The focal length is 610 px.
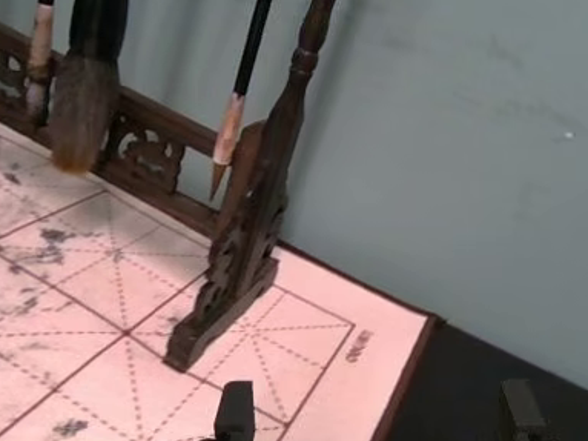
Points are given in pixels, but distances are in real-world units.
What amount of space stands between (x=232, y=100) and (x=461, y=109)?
0.17 meters

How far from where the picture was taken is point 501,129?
377mm

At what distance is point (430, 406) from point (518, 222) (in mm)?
138

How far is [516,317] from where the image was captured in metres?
0.42

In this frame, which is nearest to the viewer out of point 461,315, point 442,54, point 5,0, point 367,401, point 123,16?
point 123,16

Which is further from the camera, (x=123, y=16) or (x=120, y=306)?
(x=120, y=306)

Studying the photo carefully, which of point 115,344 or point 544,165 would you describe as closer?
point 115,344

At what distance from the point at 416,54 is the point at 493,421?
0.23 meters

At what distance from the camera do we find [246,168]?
31.2 centimetres

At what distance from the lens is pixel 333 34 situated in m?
0.40

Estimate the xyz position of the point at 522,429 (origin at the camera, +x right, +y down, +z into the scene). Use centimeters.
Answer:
(5.5, 5.1, 14.2)

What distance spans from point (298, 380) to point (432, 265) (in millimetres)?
144

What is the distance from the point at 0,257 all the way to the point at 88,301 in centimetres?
5.8

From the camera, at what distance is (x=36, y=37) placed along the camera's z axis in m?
0.33

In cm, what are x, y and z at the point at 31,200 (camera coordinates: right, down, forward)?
(-17.0, -1.3, 40.8)

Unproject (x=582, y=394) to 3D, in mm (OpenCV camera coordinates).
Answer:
(194, 117, 392)

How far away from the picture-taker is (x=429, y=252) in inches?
16.74

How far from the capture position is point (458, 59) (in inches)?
14.63

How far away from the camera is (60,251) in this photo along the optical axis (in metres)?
0.38

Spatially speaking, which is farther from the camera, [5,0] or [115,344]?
[5,0]

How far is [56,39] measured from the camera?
48.1 centimetres

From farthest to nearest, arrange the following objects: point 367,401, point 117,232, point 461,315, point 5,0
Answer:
point 5,0
point 461,315
point 117,232
point 367,401

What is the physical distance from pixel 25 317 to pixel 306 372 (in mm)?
150
